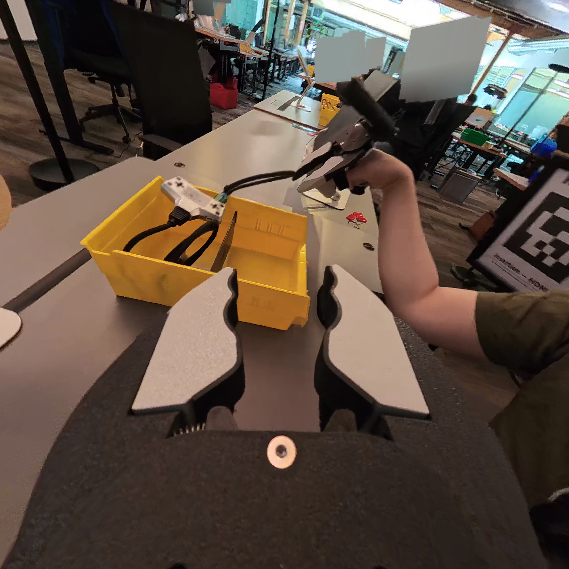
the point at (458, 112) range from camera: 1.63 meters.
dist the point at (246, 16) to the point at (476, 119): 5.02 meters.
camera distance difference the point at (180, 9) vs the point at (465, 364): 1.86 meters.
